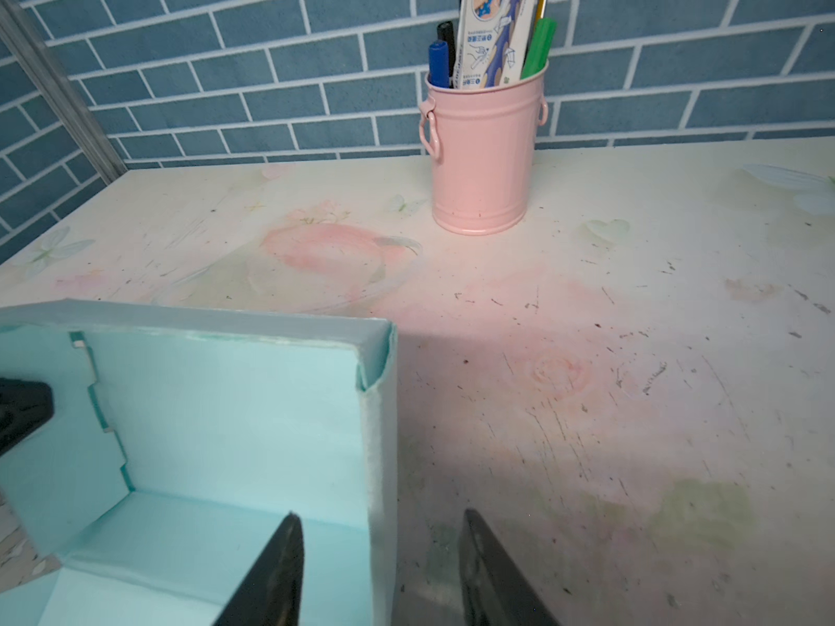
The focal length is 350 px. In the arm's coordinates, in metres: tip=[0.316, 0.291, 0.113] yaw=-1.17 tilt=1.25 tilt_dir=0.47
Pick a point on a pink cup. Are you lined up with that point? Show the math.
Pink cup: at (484, 122)
Where the gripper would land if lowered vertically: (414, 602)
Gap right in the picture ≈ 0.087 m
Gap up in the picture ≈ 0.266 m
Picture right, in the arm's axes = (cos(yaw), sin(yaw)) = (cos(-1.17), sin(-1.17)) = (0.390, -0.921)
Picture up, in the arm's axes = (-sin(yaw), cos(yaw)) = (0.921, 0.390)
Move = gap right × picture right + gap up × picture up = 0.087 × (0.390, -0.921) + 0.266 × (0.921, 0.390) = (0.279, 0.024) m
New position = tip + move = (0.316, 0.291) + (0.279, 0.024) = (0.595, 0.315) m
Length of the move = √(0.279² + 0.024²) = 0.280 m
Lined up (within 0.02 m)? 0.280 ≥ 0.02, so no
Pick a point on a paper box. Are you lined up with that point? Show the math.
Paper box: at (223, 420)
Where the gripper would land if lowered vertically: (414, 602)
Gap right in the picture ≈ -0.077 m
Gap up in the picture ≈ 0.057 m
Picture right, in the arm's axes = (cos(yaw), sin(yaw)) = (cos(-1.17), sin(-1.17)) = (0.390, -0.921)
Picture up, in the arm's axes = (-sin(yaw), cos(yaw)) = (0.921, 0.390)
Move = gap right × picture right + gap up × picture up = -0.077 × (0.390, -0.921) + 0.057 × (0.921, 0.390) = (0.022, 0.093) m
New position = tip + move = (0.316, 0.291) + (0.022, 0.093) = (0.338, 0.384) m
Length of the move = √(0.022² + 0.093²) = 0.096 m
Lined up (within 0.02 m)? 0.096 ≥ 0.02, so no
